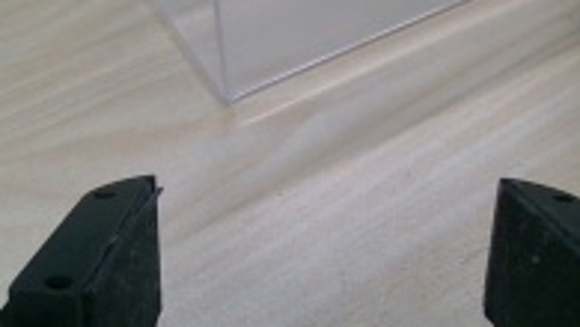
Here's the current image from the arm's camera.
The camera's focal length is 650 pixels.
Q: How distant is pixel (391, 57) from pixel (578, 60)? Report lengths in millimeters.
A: 53
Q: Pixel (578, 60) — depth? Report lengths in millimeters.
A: 185
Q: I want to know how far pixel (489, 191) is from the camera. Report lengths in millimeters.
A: 158
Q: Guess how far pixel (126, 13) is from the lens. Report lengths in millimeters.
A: 196
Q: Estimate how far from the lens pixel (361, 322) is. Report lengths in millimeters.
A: 137
